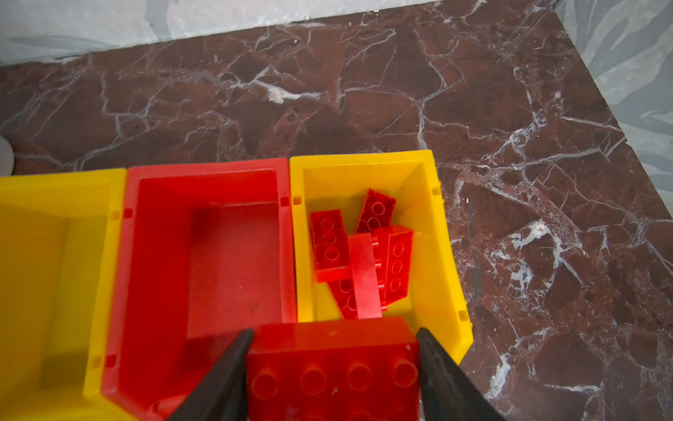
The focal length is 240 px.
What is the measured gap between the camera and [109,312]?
15.6 cm

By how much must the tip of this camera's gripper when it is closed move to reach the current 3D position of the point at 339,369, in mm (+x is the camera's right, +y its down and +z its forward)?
(2, -4, -20)

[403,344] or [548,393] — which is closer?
[403,344]

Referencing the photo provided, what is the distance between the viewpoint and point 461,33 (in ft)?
1.097

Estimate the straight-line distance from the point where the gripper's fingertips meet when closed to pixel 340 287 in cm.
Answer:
11.8

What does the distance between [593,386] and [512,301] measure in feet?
0.339

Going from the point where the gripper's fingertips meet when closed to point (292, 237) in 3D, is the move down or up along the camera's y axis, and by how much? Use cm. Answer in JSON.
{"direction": "up", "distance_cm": 3.1}

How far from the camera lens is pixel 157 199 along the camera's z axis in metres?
0.193

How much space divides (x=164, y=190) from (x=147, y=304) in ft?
0.277

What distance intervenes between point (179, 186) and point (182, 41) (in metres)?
0.221

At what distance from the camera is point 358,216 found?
10.16 inches

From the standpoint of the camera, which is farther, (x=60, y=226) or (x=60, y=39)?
(x=60, y=39)

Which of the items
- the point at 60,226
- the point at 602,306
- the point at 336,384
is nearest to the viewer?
the point at 336,384

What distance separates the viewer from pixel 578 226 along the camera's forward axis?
0.277 metres

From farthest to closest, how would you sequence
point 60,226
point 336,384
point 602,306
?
1. point 602,306
2. point 60,226
3. point 336,384

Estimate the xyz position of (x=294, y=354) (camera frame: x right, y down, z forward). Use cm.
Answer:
(-1.3, 4.2, 7.3)

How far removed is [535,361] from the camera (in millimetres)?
239

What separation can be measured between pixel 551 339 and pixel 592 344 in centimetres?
4.5

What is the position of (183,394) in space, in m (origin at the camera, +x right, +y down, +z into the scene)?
(-0.115, 0.130, 0.178)

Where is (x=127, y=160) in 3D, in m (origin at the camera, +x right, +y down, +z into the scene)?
(-0.229, -0.050, 0.259)

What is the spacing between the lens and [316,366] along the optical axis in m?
0.073

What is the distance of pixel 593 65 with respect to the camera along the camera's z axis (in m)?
0.374

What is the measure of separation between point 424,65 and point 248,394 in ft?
1.209

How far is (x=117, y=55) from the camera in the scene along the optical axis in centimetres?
29.0

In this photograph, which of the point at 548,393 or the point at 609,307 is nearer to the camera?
the point at 548,393

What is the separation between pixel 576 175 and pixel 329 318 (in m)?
0.341

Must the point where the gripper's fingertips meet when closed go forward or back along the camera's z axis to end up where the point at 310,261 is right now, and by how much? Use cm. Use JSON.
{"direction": "forward", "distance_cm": 7.7}
